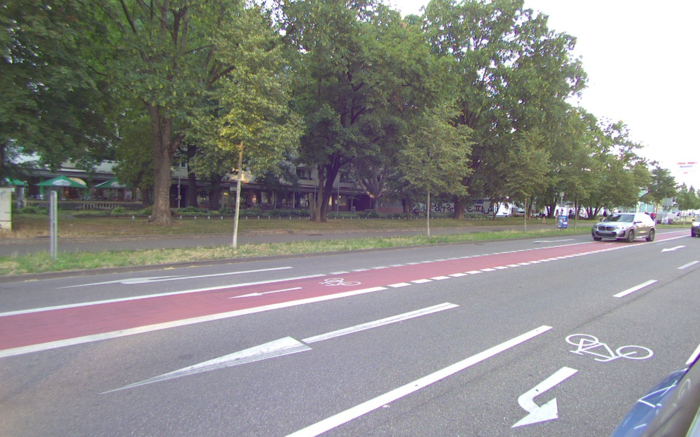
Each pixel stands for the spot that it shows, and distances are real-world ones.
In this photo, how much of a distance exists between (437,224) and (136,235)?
19358 millimetres

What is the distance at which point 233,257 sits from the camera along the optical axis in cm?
1085

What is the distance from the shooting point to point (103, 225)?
1593 centimetres

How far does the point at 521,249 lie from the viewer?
15.3m

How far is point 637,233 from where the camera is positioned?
2118cm

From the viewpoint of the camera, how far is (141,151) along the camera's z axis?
19.8m

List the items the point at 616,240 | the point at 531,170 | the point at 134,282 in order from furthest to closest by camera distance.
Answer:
the point at 531,170 > the point at 616,240 > the point at 134,282

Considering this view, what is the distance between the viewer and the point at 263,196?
63379 millimetres

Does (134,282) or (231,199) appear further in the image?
(231,199)

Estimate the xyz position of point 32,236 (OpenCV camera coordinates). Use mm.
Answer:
(-10663, 570, 12660)

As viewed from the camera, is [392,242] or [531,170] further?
[531,170]

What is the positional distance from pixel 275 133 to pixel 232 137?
1.46m

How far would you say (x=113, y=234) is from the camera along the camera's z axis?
14214 mm

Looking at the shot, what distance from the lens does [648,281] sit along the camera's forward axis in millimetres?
8584

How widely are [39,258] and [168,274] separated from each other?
3.62m

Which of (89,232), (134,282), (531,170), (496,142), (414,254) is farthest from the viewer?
(496,142)

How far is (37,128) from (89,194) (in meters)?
37.8

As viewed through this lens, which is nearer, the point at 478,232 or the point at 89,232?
the point at 89,232

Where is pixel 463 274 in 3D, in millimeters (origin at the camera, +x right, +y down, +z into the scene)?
(2628, 1263, 8960)

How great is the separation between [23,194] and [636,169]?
63.1 m

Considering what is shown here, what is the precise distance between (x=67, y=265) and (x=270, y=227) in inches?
438

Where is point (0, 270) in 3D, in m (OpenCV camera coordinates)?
(-7.23, 1.04, 7.81)

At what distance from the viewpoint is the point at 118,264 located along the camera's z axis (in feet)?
30.0
